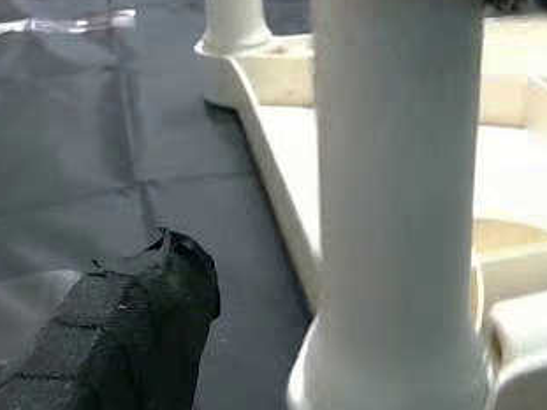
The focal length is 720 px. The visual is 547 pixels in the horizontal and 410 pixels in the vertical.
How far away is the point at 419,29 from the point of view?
0.122 meters

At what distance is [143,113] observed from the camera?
0.468 metres

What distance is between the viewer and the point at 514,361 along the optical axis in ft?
0.580

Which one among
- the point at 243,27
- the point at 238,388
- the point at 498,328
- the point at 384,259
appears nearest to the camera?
the point at 384,259

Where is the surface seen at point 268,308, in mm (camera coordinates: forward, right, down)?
(276, -1, 39)

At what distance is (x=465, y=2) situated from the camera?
0.122m

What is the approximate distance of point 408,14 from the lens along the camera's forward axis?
12.1cm

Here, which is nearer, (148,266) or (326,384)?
(148,266)

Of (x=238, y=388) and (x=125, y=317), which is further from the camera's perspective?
(x=238, y=388)

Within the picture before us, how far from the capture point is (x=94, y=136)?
442mm

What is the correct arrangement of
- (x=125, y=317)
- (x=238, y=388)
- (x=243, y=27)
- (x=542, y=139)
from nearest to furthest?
(x=125, y=317)
(x=238, y=388)
(x=542, y=139)
(x=243, y=27)

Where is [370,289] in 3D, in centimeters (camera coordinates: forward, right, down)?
(15.4, 2.1, 1.8)

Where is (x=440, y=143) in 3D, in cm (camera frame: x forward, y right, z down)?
(13.5, 3.2, -1.2)

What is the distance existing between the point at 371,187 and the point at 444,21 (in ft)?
0.117

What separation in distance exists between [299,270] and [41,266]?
0.359ft

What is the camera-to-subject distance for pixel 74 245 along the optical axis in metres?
0.334

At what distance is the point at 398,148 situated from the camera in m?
0.135

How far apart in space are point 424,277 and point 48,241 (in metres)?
0.227

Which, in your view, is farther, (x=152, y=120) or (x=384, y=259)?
(x=152, y=120)

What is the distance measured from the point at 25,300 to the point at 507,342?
0.640 feet

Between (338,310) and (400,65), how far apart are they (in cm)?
6.1

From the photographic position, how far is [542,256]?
20.9 centimetres

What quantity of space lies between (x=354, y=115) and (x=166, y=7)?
0.600 metres
